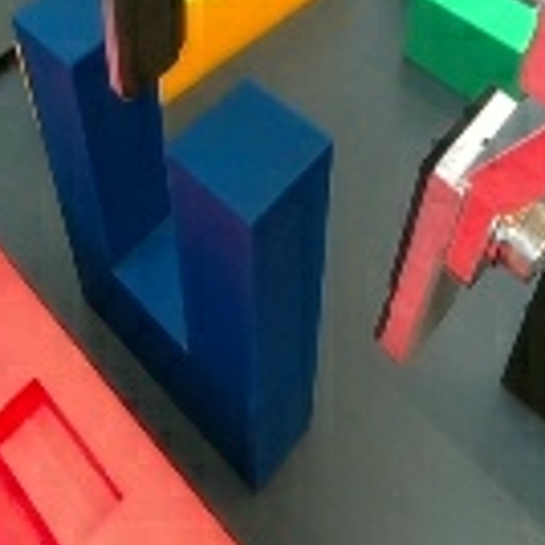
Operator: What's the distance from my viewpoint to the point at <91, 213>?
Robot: 21.2 centimetres
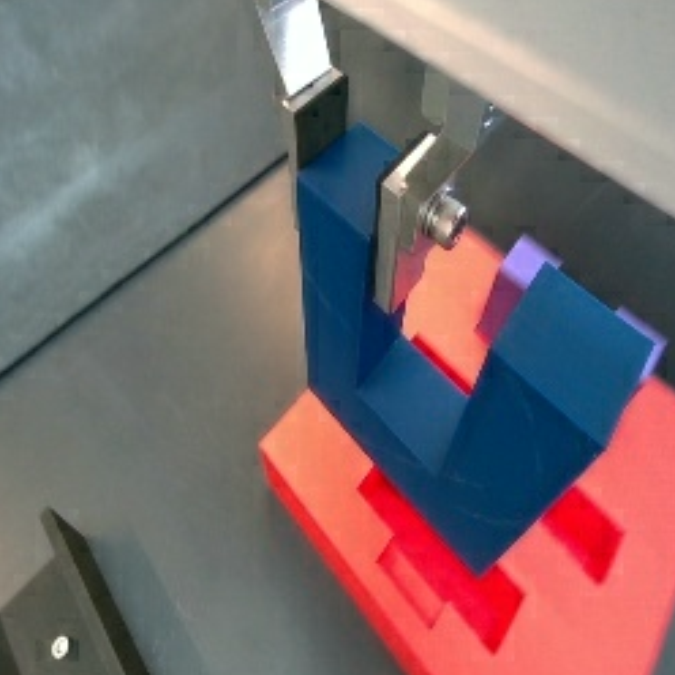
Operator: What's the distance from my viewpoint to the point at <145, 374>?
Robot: 37.1 centimetres
